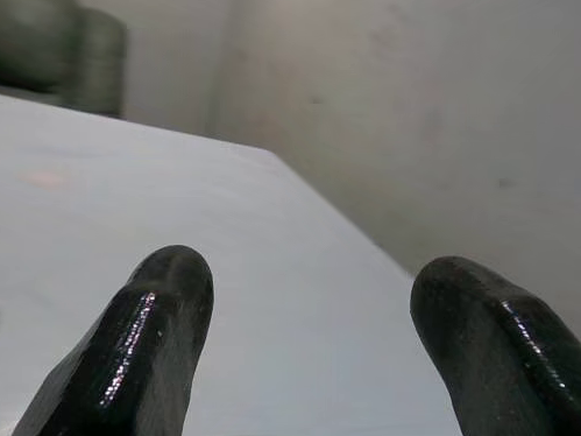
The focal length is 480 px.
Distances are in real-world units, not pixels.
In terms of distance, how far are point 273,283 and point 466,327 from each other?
13.83 inches

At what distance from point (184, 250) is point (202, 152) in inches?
28.93

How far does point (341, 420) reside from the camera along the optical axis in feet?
0.94

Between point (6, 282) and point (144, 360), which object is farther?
point (6, 282)

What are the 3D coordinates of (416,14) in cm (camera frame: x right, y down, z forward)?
(22.7, -36.8, 87.6)

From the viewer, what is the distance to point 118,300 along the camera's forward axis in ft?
0.24

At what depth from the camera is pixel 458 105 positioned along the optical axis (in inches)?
32.24

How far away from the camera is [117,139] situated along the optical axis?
2.831ft

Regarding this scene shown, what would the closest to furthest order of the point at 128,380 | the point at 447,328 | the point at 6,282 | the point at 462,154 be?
the point at 128,380
the point at 447,328
the point at 6,282
the point at 462,154

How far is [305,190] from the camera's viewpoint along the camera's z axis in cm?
79.1

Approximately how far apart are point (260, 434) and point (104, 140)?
73.1cm

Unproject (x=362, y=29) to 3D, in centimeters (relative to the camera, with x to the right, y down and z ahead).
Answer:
(14.7, -38.5, 98.7)

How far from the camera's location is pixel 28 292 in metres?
0.31

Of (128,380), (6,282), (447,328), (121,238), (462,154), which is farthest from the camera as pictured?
(462,154)

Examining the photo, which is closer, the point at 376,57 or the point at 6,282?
the point at 6,282

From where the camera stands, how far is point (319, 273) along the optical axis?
0.48 m

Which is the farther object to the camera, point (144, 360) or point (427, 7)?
point (427, 7)

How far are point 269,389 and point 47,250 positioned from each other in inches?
8.25

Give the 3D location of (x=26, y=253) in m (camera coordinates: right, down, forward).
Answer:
(-0.200, 0.027, 0.352)

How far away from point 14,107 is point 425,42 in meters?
0.79

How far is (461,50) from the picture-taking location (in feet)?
2.70

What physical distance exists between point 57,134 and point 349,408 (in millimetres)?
772

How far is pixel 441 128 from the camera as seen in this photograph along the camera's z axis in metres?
0.83
